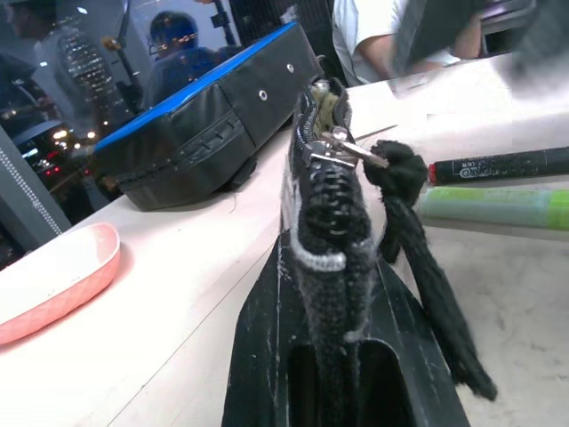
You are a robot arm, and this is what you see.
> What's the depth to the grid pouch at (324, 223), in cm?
5.8 centimetres
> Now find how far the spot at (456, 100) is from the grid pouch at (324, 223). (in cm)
45.8 centimetres
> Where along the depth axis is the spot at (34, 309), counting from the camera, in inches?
12.1 inches
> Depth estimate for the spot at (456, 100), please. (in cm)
44.1 centimetres
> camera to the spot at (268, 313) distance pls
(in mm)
67 millimetres
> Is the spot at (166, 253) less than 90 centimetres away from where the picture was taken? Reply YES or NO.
YES
